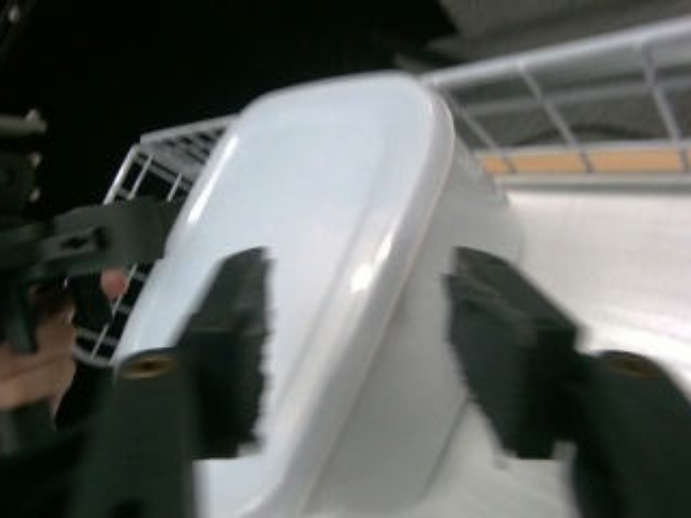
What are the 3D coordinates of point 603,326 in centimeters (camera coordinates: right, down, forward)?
(16.4, 4.3, 30.6)

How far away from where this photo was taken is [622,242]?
319mm

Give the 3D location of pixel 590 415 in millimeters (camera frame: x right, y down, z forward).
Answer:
(34, 22, 67)

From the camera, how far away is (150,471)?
5.3 cm

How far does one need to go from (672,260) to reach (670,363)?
0.212 feet

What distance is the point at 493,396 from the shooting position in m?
0.084

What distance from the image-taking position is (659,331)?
11.23 inches

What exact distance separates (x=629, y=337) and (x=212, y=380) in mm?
292

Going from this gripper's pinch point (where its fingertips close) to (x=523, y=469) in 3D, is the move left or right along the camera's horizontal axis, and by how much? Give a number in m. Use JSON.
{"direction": "right", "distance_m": 0.110}

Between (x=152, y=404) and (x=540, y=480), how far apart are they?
29.7 centimetres

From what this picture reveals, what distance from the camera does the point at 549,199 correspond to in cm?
36.8

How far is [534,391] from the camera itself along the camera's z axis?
0.075 metres

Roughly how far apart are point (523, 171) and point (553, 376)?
1.145 feet

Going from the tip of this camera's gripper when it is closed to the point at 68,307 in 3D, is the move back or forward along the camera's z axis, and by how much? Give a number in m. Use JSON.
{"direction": "forward", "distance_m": 0.155}

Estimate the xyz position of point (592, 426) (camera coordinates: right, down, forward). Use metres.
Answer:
(0.035, 0.024, 0.067)

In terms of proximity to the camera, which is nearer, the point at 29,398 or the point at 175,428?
the point at 175,428

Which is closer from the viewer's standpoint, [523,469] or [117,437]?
[117,437]

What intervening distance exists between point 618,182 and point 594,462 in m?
0.326

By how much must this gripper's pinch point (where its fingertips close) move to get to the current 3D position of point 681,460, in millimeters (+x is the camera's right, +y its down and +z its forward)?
(35, 15, -57)

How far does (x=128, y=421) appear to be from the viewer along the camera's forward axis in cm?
6.1

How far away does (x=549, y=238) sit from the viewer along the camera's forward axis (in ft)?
1.163

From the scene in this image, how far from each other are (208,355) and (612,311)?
299 millimetres

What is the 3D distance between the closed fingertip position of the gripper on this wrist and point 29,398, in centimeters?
24.7

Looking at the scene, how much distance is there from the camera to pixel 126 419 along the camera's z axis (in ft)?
0.199

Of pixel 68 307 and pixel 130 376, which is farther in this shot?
pixel 68 307
